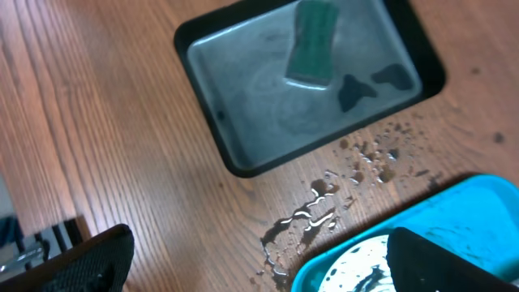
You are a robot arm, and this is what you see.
finger-to-tray near (465, 218) gap (meters) = 0.34
